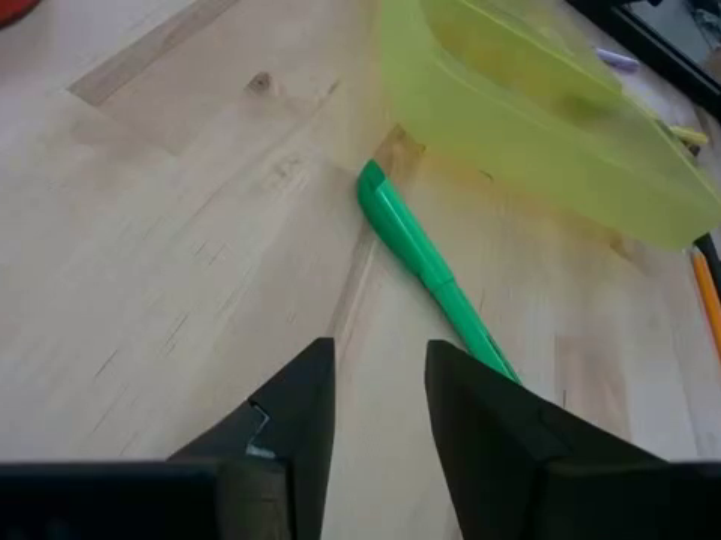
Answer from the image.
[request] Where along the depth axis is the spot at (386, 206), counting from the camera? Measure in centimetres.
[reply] 20.3 centimetres
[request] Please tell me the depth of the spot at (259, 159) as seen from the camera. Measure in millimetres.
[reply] 193 millimetres
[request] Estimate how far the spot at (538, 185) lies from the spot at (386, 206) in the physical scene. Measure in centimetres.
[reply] 10.1 centimetres
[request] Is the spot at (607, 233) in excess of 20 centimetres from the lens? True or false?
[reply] True
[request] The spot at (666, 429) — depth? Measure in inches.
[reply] 9.1 inches
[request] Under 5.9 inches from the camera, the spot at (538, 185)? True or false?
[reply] False
